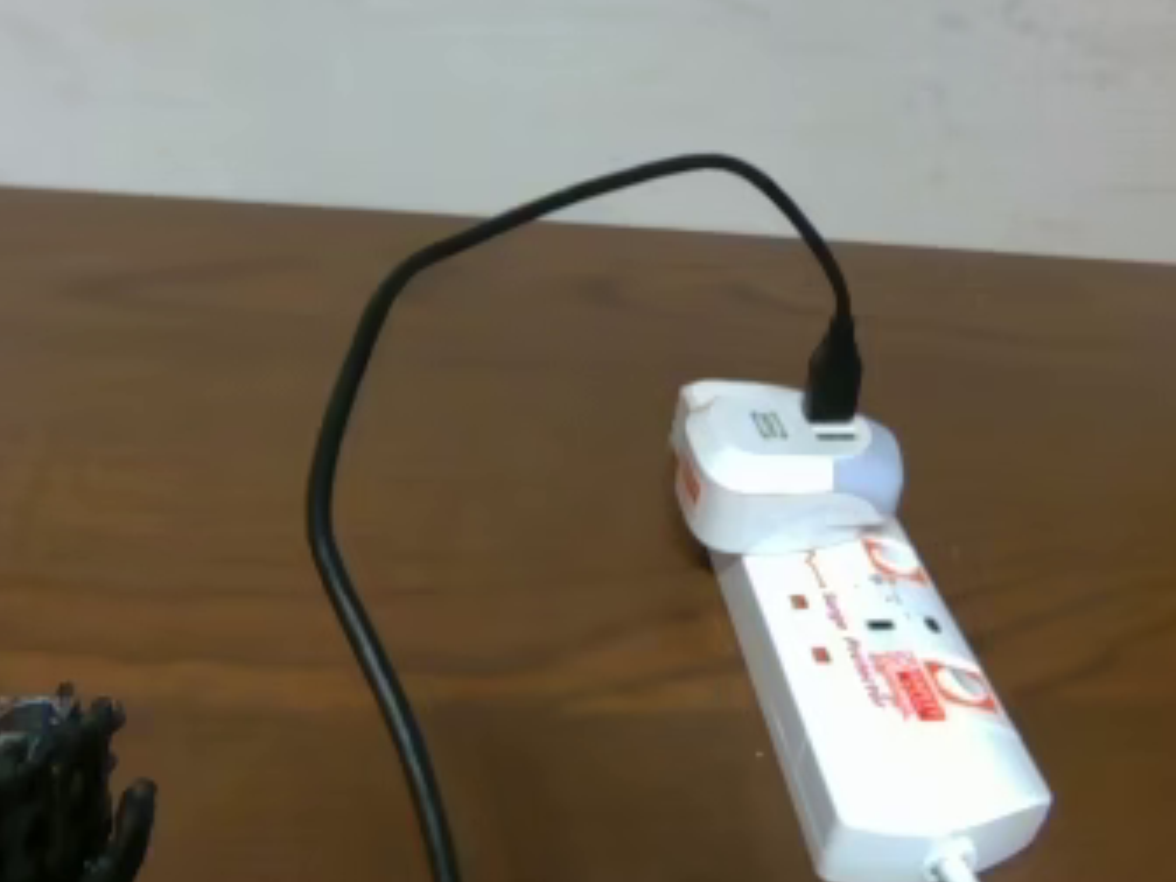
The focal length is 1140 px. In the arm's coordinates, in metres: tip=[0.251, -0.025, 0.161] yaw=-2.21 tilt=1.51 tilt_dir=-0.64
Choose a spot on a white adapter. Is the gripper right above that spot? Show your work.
White adapter: at (918, 789)
Spot straight below the gripper: below the picture
Gap right in the picture ~ 0.085 m
Gap up in the picture ~ 0.137 m
Picture right, in the arm's axes = (cos(yaw), sin(yaw)) = (cos(-2.21), sin(-2.21)) = (-0.597, -0.803)
Picture up, in the arm's axes = (-sin(yaw), cos(yaw)) = (0.803, -0.597)
Move = gap right * picture right + gap up * picture up = 0.085 * (-0.597, -0.803) + 0.137 * (0.803, -0.597) = (0.059, -0.150) m
Goal = tip + move = (0.251, -0.025) + (0.059, -0.150) = (0.310, -0.175) m
Length of the move = sqrt(0.059**2 + (-0.150)**2) = 0.161 m
Lined up (within 0.02 m)? 0.161 >= 0.02, so no
